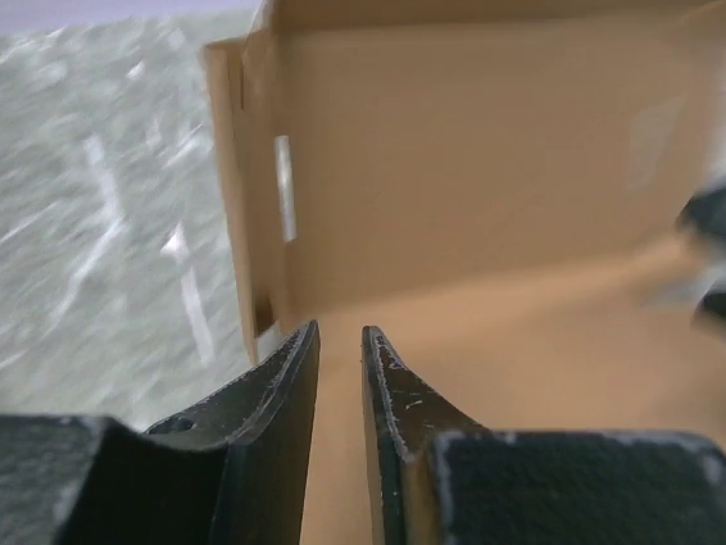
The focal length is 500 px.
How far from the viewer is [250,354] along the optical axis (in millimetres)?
238

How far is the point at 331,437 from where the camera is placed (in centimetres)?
23.3

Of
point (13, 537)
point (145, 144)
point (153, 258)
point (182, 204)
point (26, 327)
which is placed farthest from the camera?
point (145, 144)

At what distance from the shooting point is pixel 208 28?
1.484 ft

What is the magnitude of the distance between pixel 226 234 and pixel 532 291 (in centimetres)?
18.7

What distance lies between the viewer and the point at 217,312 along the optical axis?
267mm

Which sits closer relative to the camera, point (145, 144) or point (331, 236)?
point (331, 236)

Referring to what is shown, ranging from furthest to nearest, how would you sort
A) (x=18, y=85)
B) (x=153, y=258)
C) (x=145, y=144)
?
(x=18, y=85)
(x=145, y=144)
(x=153, y=258)

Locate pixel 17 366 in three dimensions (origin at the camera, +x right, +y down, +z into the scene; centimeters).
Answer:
(-16.8, 4.5, 24.0)

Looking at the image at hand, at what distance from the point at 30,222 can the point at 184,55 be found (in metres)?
0.204

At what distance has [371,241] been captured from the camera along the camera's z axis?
0.879ft

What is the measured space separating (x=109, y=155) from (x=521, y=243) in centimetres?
27.5

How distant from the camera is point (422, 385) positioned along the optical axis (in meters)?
0.098

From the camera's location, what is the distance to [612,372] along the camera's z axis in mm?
272

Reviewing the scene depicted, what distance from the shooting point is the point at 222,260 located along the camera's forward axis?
0.288 metres

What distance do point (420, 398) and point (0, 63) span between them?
0.469 metres

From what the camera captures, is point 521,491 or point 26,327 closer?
point 521,491

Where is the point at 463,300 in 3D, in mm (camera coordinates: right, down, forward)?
(58, 16, 290)

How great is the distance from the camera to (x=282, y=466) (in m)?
0.079

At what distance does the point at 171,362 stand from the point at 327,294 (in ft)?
0.284

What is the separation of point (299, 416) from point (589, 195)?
0.824ft

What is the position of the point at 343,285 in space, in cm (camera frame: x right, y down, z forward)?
(-1.1, 0.7, 27.2)
